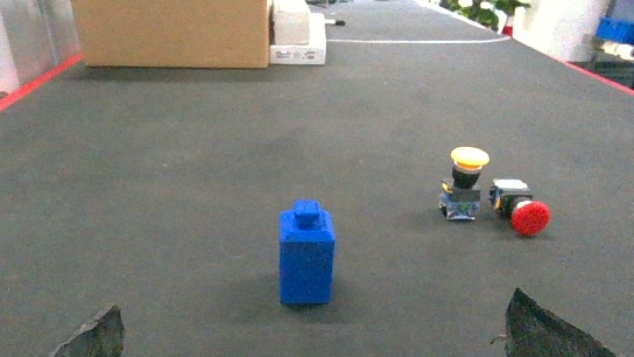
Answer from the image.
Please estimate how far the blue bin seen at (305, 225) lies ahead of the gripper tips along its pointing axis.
26.3 centimetres.
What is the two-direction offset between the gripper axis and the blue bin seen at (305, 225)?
2.1 centimetres to the right / 13.7 centimetres down.
